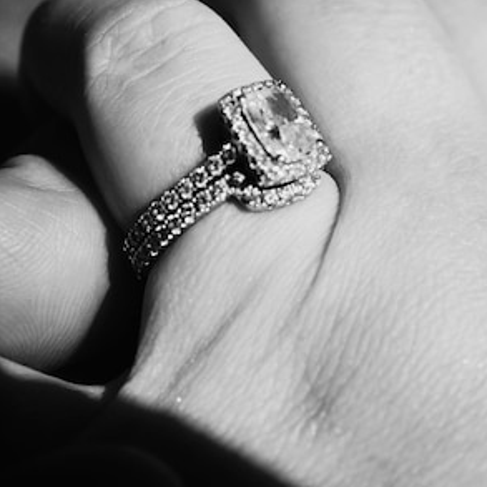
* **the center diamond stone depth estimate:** 98 millimeters.
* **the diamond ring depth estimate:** 99 millimeters.
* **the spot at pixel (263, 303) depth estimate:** 96 millimeters.
